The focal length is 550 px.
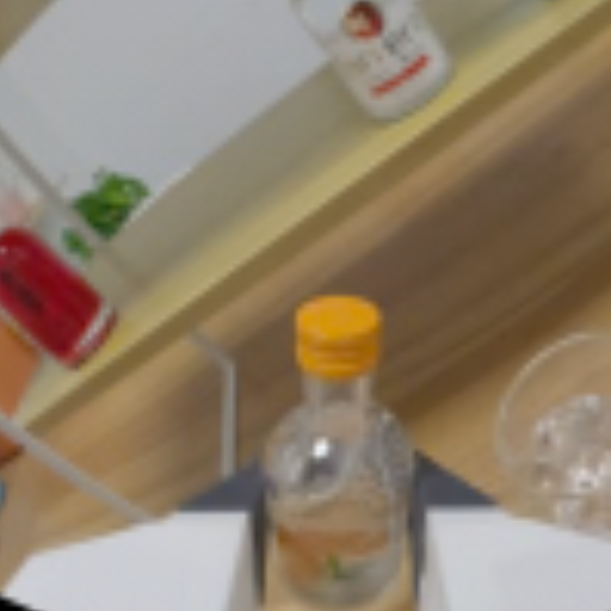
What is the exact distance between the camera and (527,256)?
0.331 metres

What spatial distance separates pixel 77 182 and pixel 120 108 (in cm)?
33.8

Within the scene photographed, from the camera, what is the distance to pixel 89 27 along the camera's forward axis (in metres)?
1.705

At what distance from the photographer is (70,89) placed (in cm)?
183.1

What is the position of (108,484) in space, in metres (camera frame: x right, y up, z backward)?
(-0.189, -0.181, -0.481)

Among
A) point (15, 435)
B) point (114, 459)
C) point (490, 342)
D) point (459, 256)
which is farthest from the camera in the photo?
point (114, 459)

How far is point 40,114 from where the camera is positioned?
186.1cm

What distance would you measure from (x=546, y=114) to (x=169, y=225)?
0.333 metres

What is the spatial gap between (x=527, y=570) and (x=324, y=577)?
5.8 centimetres

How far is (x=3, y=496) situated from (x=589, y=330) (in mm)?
712

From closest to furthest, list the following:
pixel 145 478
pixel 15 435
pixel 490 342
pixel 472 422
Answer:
pixel 15 435 < pixel 472 422 < pixel 490 342 < pixel 145 478

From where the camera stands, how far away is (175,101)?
1900 millimetres

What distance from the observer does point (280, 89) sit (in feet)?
6.272

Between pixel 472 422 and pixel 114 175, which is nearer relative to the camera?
pixel 472 422

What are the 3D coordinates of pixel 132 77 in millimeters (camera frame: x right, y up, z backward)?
(-666, 835, -1831)

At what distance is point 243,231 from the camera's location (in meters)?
0.215

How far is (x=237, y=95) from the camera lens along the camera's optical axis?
190.8cm

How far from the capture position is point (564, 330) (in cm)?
27.5

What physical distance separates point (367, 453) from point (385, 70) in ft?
0.431

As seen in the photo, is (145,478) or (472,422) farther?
(145,478)

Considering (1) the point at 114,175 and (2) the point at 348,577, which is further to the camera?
(1) the point at 114,175

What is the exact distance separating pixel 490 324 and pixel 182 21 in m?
1.839

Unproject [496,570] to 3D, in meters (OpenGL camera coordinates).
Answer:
(0.030, -0.045, -0.076)
